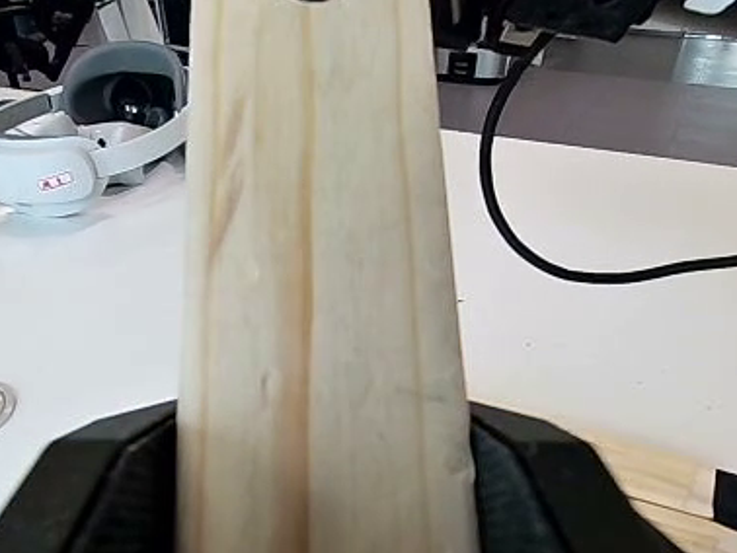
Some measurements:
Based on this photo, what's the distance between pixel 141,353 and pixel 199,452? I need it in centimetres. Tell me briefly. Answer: It comes to 31.6 centimetres.
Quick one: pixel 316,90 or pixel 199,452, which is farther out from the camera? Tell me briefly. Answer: I'd go with pixel 316,90.
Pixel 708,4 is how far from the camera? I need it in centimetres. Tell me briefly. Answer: Somewhere near 17.1 centimetres.
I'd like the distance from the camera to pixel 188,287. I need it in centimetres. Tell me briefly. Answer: Close to 8.3 centimetres.
